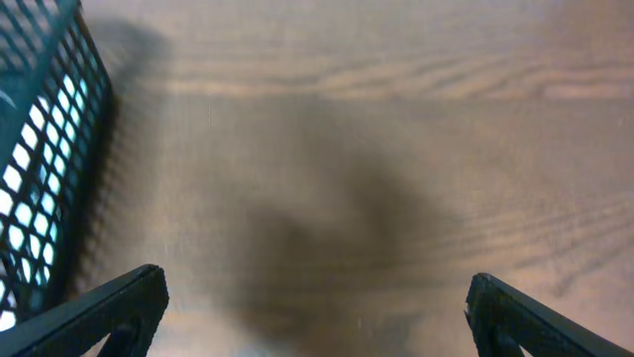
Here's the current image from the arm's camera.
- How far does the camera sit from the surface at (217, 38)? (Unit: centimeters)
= 30.9
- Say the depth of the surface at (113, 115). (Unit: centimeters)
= 25.6
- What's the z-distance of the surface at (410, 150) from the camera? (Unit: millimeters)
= 268
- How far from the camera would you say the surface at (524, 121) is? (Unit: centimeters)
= 29.5
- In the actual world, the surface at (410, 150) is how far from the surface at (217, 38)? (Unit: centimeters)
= 21.0
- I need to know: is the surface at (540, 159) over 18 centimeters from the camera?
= yes
